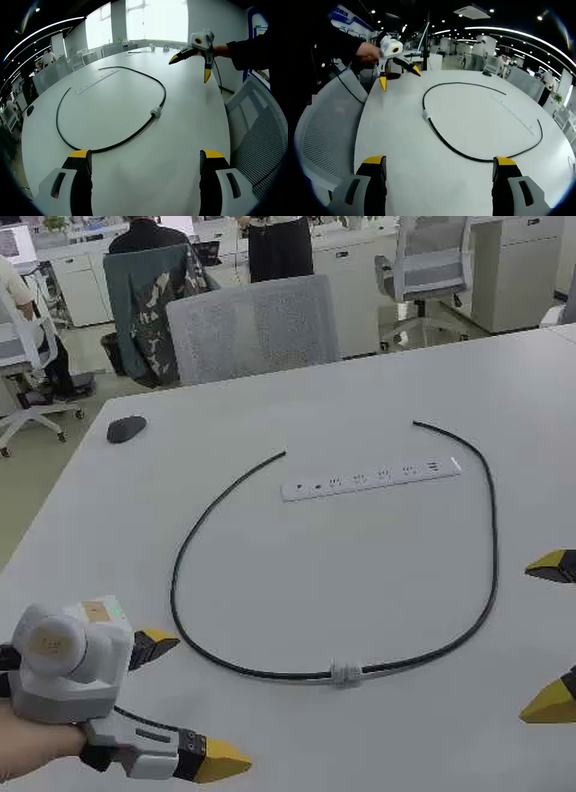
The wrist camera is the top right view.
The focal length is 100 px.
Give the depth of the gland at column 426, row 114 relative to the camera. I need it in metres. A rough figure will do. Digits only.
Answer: 0.30
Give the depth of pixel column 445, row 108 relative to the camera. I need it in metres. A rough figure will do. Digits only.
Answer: 0.35
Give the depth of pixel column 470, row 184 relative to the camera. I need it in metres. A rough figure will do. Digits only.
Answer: 0.14
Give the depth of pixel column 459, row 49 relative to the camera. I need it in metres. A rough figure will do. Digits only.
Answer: 4.77
